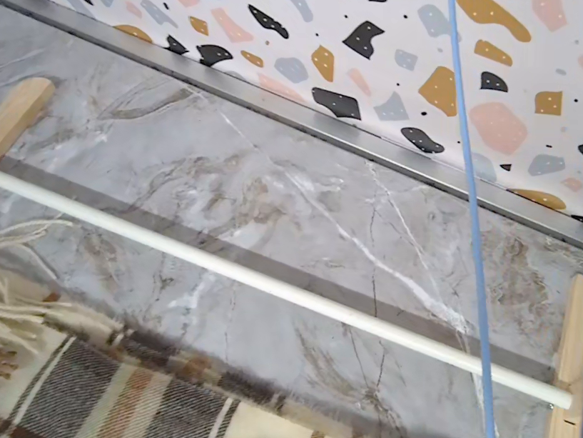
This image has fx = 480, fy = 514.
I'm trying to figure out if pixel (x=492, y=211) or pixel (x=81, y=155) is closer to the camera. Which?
pixel (x=492, y=211)
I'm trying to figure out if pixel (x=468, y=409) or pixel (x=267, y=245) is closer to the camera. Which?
pixel (x=468, y=409)
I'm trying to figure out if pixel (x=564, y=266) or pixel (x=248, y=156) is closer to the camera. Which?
pixel (x=564, y=266)
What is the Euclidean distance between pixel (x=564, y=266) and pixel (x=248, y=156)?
33.0 cm
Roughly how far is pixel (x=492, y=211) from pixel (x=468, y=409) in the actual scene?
18.4 cm
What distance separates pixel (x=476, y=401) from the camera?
38.1 cm
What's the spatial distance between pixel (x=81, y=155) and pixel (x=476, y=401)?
43.9 cm
